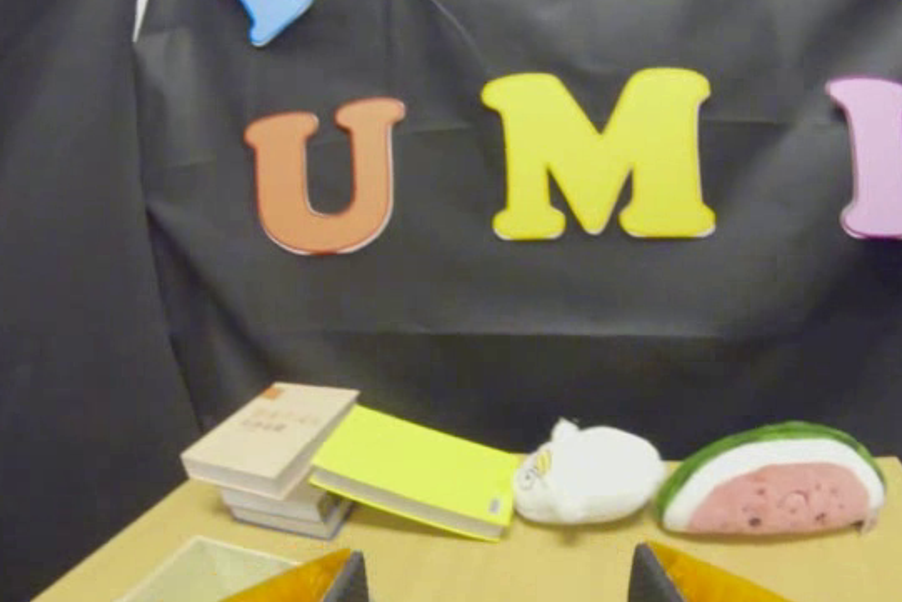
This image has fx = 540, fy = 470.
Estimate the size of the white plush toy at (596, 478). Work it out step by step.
True span: about 17.8 cm
Edges: (520, 467), (656, 487)
Apparent span = sqrt((656 - 520)^2 + (487 - 467)^2) = 137 px
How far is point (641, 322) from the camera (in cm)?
84.2
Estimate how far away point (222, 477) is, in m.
0.612
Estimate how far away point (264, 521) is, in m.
0.646
